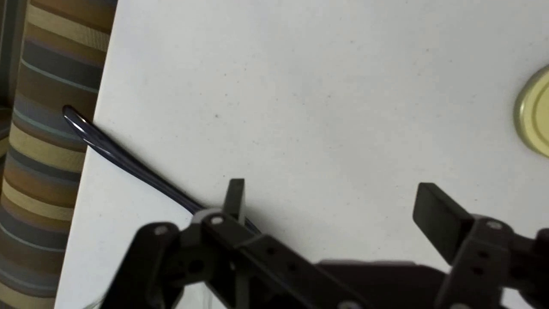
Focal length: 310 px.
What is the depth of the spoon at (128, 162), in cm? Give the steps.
True size ≈ 14.7 cm
Edges: (62, 112), (194, 213)
Size in the image = sqrt((194 - 62)^2 + (213 - 112)^2) = 166 px
Distance from the camera = focal length * true size / size in the image = 310 * 14.7 / 166 = 27.5 cm
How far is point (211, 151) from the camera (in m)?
0.257
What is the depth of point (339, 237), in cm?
25.2
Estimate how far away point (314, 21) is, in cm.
22.3
